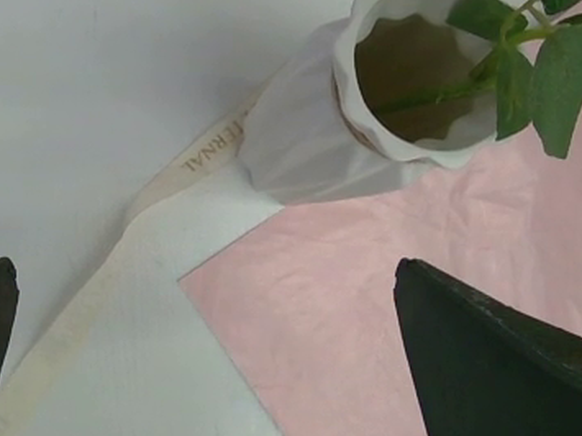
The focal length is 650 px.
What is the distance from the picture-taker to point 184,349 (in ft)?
1.431

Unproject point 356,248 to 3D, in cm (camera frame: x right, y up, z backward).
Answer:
(4.4, -2.1, -45.9)

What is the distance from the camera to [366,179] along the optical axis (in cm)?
27.0

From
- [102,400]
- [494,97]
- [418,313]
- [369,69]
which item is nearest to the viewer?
[418,313]

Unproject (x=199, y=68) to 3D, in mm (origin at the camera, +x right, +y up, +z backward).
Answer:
(-64, 105, -442)

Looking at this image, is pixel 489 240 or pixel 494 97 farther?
pixel 489 240

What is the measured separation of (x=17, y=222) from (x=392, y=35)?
0.288 m

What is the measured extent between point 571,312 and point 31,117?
1.328ft

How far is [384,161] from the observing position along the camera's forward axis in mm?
242

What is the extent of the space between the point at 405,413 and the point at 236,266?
15.7 cm

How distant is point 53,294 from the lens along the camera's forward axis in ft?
1.379

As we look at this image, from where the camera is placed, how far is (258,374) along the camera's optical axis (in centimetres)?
44.5

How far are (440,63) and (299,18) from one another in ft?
0.734

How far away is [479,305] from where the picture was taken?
0.114m

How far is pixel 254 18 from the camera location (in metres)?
0.451

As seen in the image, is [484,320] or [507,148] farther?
[507,148]

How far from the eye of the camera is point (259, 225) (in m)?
0.447

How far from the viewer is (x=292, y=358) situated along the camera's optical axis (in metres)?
0.450

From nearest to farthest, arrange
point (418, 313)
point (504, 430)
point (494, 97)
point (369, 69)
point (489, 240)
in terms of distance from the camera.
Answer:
point (504, 430) → point (418, 313) → point (494, 97) → point (369, 69) → point (489, 240)

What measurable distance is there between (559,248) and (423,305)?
389 mm

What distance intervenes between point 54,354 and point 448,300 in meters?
0.359

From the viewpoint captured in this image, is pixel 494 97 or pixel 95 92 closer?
pixel 494 97

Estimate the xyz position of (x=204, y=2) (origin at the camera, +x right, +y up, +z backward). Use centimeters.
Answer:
(-6.1, 15.2, -44.4)
